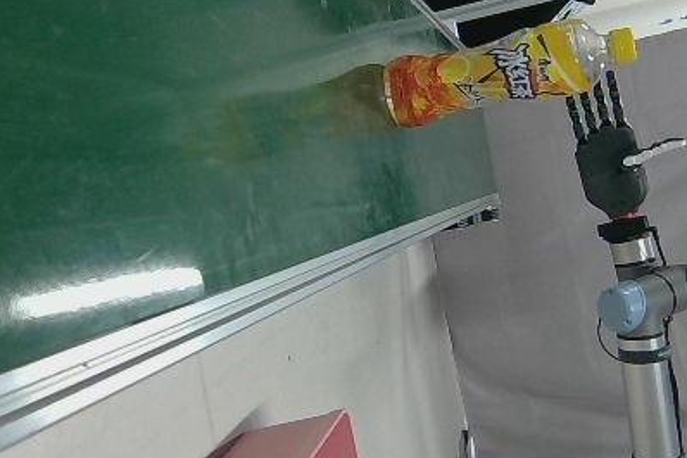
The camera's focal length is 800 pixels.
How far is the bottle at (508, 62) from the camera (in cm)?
73.3
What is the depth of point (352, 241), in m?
0.514
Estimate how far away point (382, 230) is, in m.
0.601
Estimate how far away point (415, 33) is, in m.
0.910
